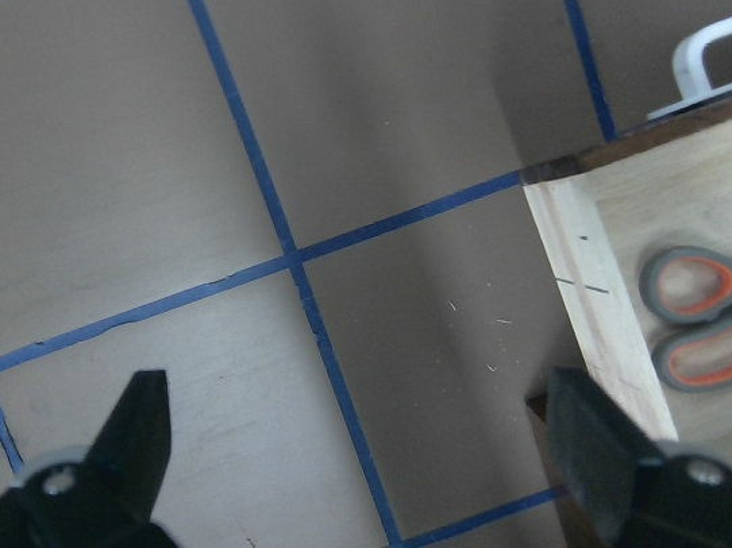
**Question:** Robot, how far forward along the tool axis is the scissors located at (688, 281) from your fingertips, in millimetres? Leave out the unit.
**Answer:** 178

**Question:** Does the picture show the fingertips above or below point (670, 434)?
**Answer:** above

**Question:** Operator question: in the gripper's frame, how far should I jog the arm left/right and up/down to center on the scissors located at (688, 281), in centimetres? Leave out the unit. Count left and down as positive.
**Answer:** (-18.3, 2.9)

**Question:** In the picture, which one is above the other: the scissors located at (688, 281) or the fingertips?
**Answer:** the scissors located at (688, 281)

